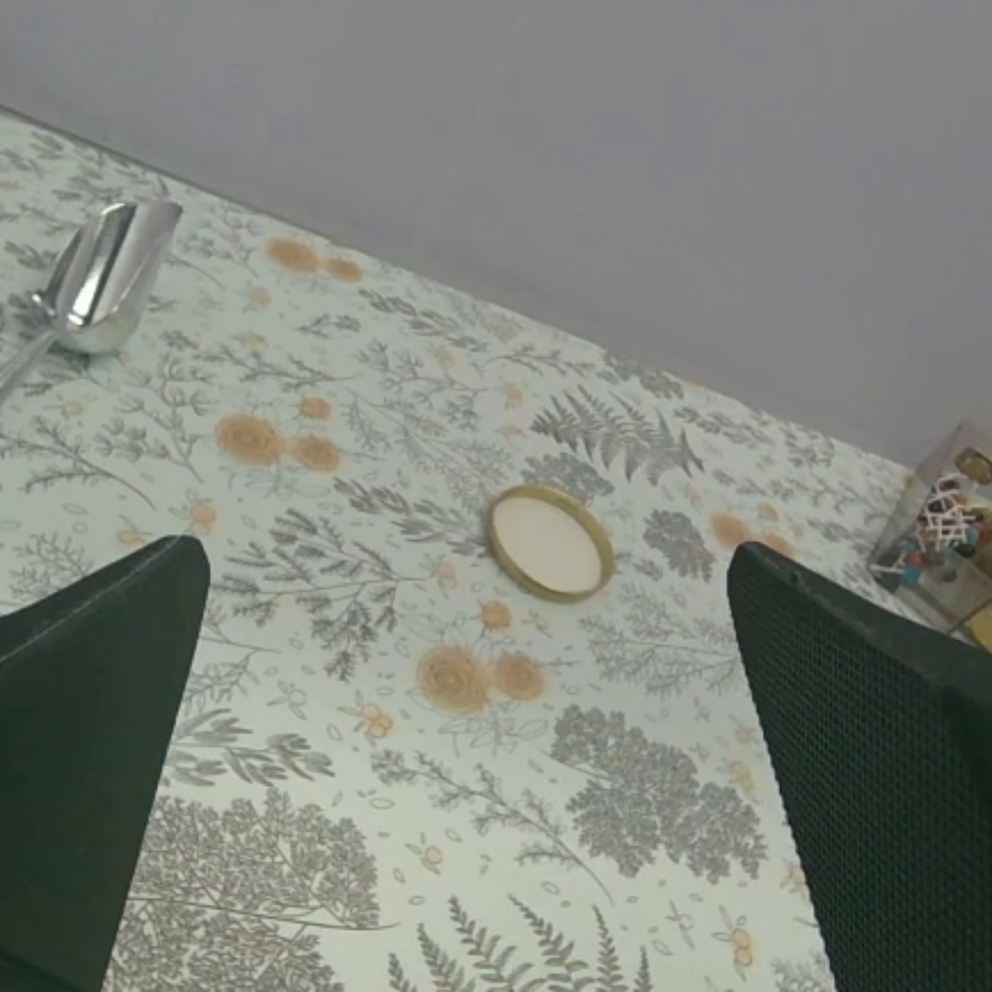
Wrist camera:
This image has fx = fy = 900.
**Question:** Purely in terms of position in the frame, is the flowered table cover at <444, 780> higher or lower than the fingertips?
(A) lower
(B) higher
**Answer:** A

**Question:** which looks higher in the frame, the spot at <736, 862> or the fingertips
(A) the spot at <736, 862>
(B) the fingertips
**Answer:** B

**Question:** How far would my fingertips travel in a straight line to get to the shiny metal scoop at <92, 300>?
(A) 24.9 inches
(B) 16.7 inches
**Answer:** B

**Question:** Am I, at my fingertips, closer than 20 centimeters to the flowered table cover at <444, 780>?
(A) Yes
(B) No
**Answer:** B

